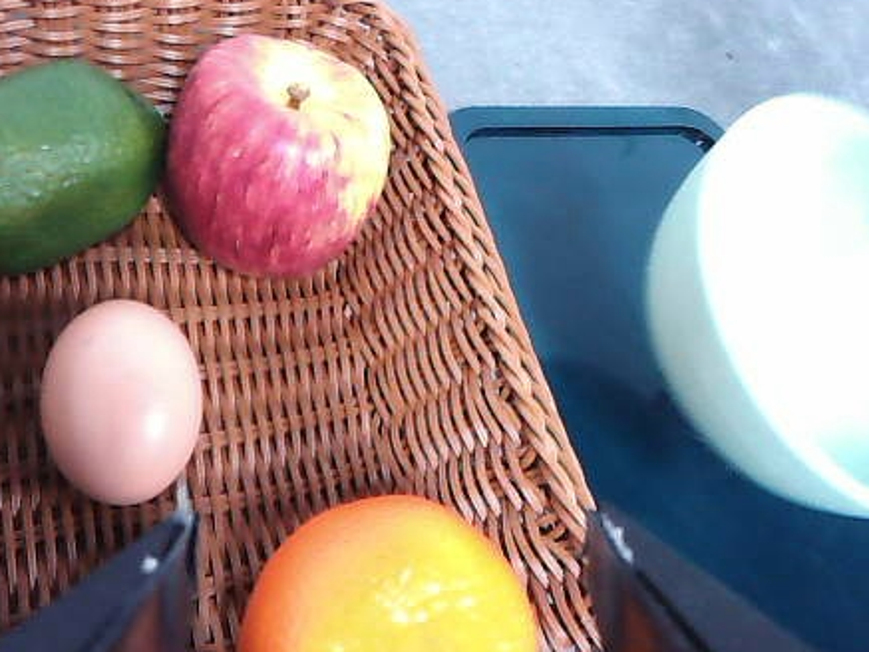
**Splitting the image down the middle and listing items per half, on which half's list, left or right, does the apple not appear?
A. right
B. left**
A

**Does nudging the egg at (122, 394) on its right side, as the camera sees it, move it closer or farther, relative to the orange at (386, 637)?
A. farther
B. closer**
A

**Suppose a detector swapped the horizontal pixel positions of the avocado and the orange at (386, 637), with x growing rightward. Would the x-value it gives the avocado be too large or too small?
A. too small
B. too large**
B

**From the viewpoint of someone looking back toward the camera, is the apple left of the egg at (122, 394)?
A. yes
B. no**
A

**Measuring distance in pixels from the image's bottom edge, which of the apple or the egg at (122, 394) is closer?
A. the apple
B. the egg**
B

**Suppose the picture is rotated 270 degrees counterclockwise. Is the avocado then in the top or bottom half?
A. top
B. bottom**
A

